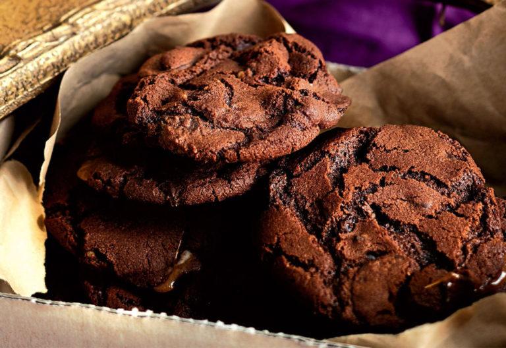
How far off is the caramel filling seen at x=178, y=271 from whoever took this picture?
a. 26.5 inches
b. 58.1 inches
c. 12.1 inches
c
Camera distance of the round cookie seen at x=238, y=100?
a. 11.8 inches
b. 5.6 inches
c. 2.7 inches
a
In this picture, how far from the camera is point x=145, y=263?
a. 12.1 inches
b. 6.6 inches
a
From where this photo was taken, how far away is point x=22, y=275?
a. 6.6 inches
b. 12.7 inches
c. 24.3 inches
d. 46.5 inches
b
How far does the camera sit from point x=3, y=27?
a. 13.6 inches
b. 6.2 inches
a
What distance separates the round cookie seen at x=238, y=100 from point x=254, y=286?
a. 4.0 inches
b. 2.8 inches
b
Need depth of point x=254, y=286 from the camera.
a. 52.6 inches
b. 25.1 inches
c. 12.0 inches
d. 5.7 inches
c
